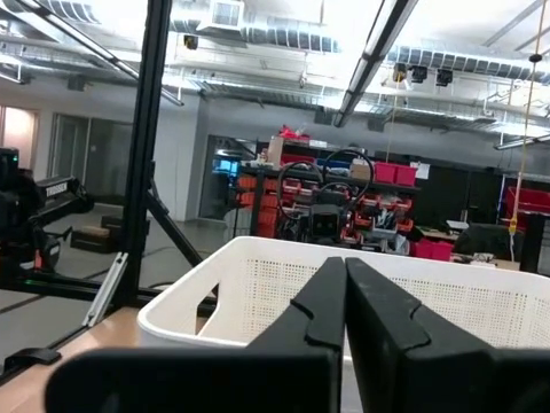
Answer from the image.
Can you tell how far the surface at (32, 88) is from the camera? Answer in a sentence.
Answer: The z-distance from the camera to the surface at (32, 88) is 4.88m.
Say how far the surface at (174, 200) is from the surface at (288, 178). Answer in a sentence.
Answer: In the real scene, the surface at (174, 200) and the surface at (288, 178) are separated by 2.74m, point to point.
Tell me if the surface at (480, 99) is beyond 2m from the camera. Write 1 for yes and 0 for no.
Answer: 1
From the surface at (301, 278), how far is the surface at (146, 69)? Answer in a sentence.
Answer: The distance separating the surface at (301, 278) and the surface at (146, 69) is roughly 0.53m.
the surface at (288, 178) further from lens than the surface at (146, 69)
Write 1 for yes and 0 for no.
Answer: 1
